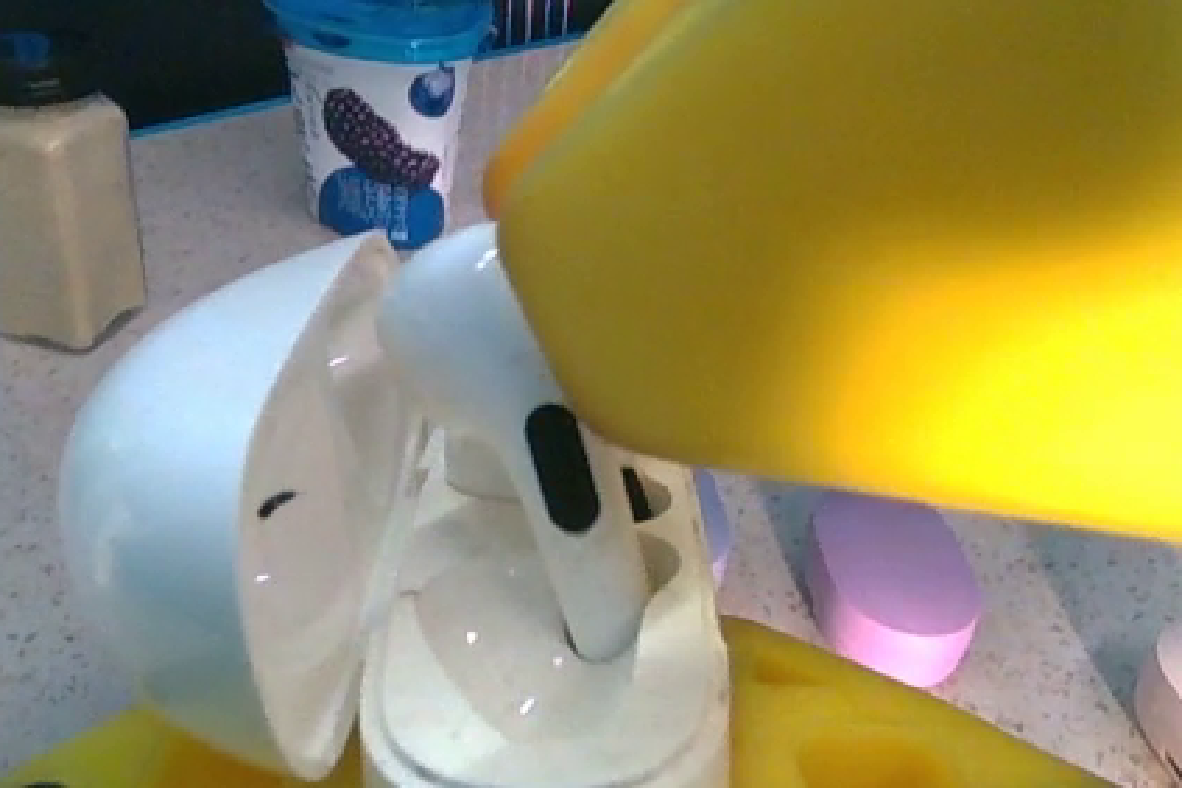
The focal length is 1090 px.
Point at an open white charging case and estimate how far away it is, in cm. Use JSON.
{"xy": [546, 747], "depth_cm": 5.8}
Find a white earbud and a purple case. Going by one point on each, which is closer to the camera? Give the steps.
White earbud: pixel (551, 456), depth ≈ 6.1 cm
Purple case: pixel (895, 579), depth ≈ 28.4 cm
Comparison: 6.1 < 28.4
Closer: white earbud
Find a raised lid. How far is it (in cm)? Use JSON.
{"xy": [213, 495], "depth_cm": 5.9}
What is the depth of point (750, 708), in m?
0.073
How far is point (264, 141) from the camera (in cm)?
57.0
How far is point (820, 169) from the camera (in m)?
0.043
